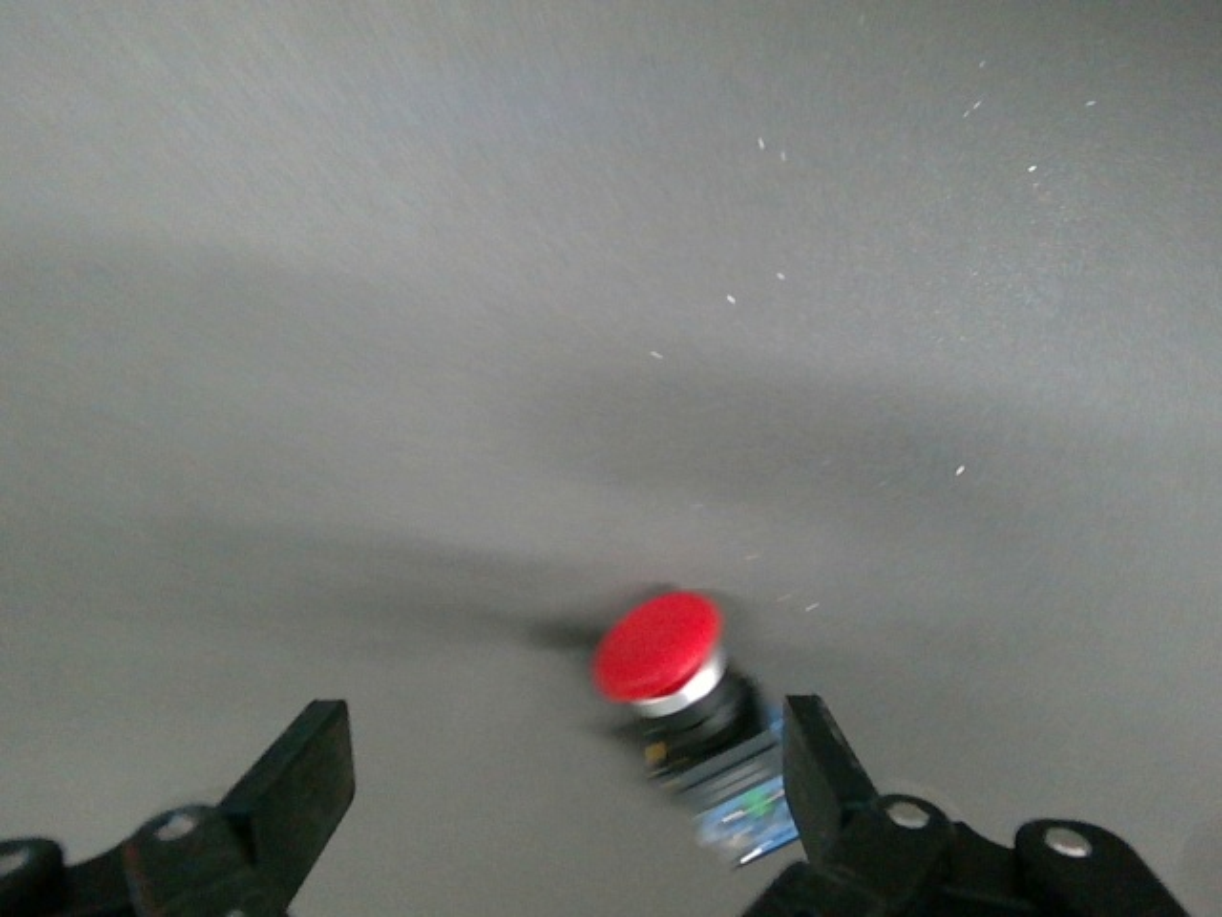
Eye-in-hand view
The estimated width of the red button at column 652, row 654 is 3.9 cm.
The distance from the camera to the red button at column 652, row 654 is 20.6 cm.
